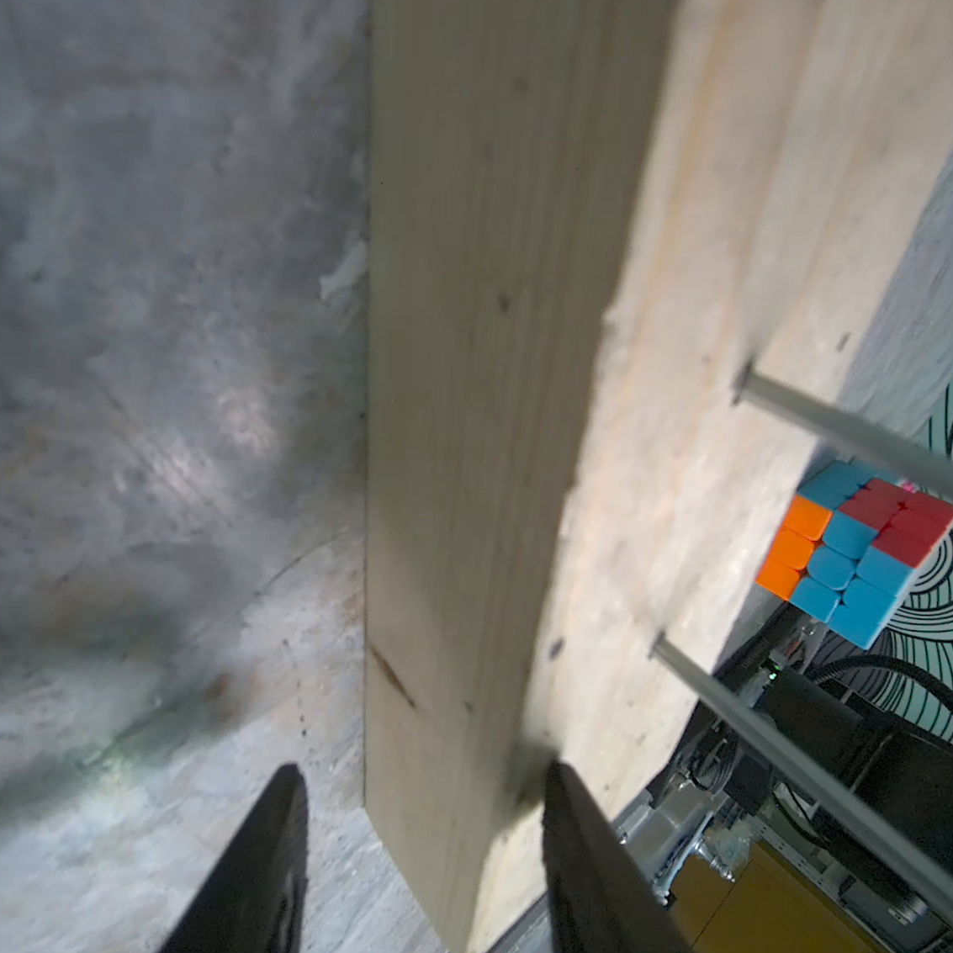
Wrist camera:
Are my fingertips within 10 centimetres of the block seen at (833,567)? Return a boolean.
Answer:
false
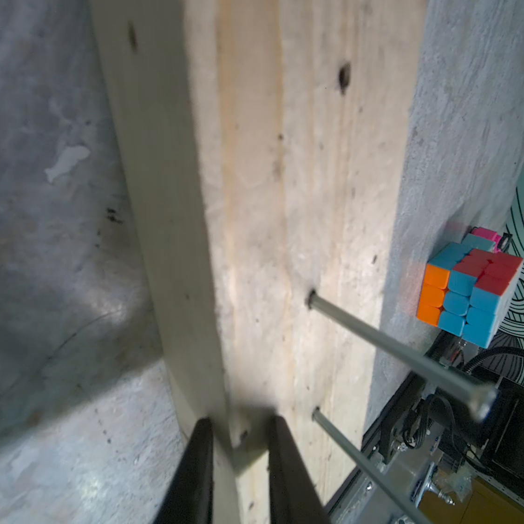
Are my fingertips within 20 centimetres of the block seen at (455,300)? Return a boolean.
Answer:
false
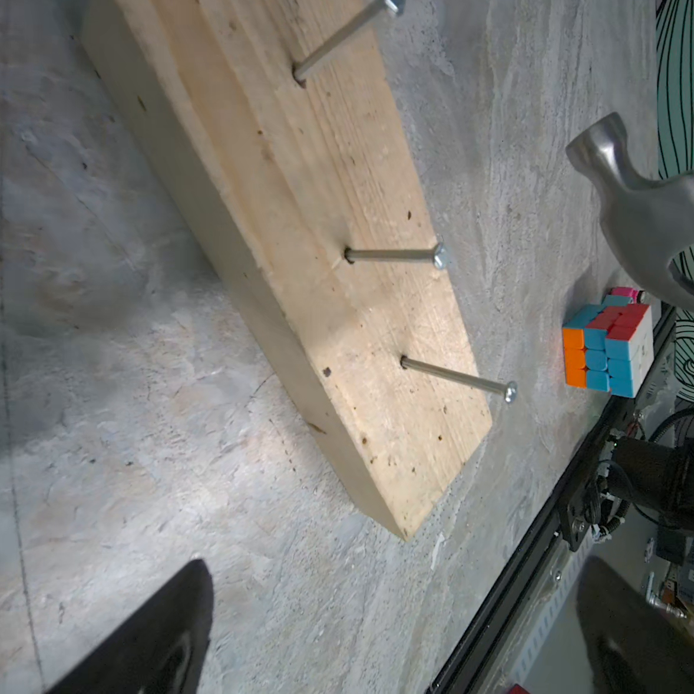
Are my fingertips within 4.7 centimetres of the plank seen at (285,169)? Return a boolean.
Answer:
false
